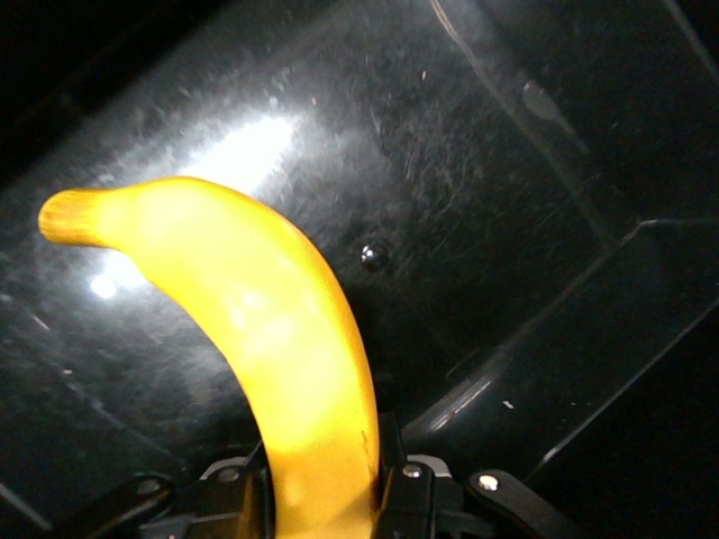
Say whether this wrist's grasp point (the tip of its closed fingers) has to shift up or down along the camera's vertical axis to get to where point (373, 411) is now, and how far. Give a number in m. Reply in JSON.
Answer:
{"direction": "up", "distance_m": 0.024}

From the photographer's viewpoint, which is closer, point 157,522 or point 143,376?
point 157,522

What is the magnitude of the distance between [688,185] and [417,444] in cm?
14.8

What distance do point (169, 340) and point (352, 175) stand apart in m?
0.09

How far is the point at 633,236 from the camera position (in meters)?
0.17

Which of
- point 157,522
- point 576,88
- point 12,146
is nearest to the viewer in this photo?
point 157,522

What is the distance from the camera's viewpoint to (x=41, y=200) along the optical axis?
0.14 metres

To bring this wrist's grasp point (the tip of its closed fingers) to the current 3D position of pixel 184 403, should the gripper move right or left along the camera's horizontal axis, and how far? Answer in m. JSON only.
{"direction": "left", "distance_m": 0.054}

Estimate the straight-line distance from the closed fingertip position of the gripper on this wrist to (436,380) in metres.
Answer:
0.04

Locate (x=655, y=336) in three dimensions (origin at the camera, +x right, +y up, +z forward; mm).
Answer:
(120, -25, 177)

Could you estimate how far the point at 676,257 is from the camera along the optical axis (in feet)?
0.57

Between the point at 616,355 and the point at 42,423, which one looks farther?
the point at 616,355

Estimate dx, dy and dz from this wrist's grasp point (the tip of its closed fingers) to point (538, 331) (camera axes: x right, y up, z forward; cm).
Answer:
(7.9, 4.0, 0.6)

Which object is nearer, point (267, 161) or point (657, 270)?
point (267, 161)

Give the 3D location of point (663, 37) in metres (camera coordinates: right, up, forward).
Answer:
(0.114, 0.090, 0.164)

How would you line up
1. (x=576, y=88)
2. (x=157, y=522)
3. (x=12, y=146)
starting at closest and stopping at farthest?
1. (x=157, y=522)
2. (x=12, y=146)
3. (x=576, y=88)

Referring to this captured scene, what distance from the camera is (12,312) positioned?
14.6 cm

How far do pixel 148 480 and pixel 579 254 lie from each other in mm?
163

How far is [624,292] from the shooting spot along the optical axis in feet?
0.57

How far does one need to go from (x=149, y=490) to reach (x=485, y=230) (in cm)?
13.3

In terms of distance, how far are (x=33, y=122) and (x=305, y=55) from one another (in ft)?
0.30

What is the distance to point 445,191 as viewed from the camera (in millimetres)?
159

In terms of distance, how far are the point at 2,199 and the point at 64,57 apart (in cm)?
5.0

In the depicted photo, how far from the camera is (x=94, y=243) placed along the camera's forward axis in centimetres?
12.3

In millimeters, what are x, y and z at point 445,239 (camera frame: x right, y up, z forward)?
(30, 13, 161)

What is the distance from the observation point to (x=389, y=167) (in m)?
0.16

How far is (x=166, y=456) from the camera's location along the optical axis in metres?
0.16
